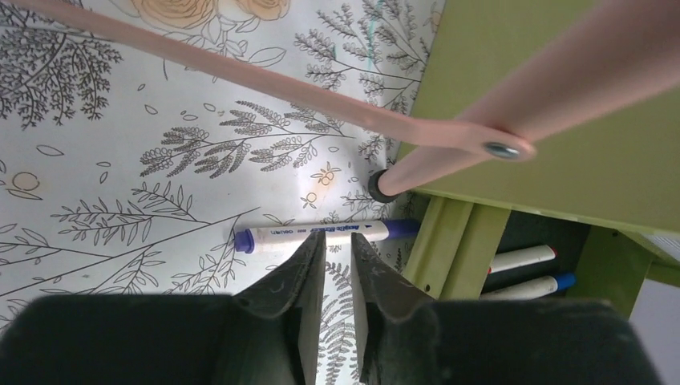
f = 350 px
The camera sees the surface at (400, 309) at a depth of 2.8 in.
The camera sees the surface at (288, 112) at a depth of 7.2 in.
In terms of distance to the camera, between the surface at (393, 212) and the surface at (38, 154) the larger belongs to the surface at (393, 212).
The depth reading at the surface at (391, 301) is 3.0 in.
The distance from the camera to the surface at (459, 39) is 8.2 in.
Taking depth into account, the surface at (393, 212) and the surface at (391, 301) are 6.2 in apart.
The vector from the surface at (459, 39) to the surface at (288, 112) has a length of 4.5 in.
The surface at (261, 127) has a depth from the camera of 6.9 in.
